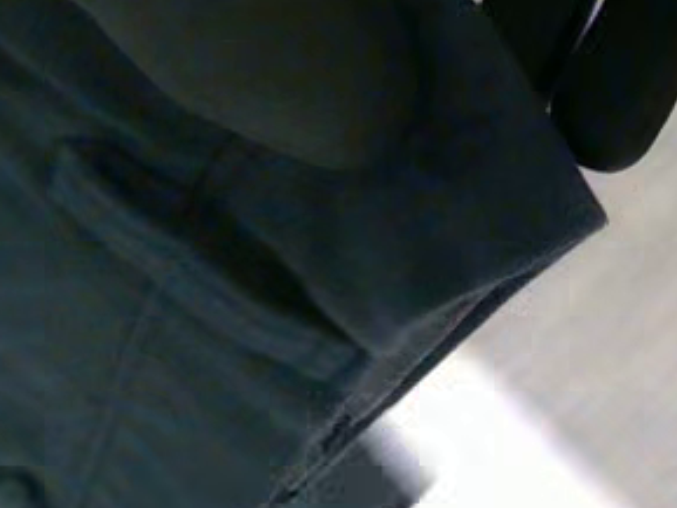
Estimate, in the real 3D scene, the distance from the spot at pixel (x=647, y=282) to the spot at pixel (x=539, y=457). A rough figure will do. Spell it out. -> thirteen centimetres
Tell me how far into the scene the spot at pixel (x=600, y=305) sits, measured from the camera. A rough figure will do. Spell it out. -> fifty-eight centimetres
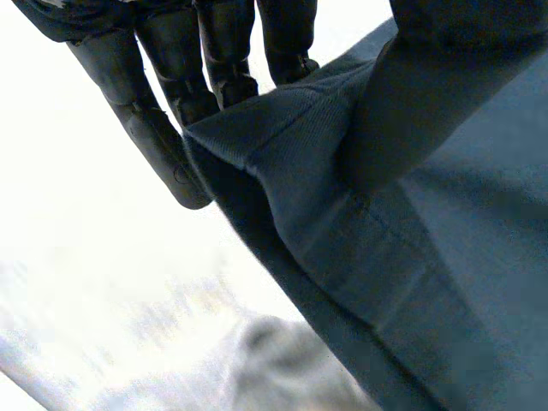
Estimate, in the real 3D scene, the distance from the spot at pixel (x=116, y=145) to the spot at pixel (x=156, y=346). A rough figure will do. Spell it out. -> thirty-five centimetres
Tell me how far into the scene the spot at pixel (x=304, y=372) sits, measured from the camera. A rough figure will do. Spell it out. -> thirty-four centimetres
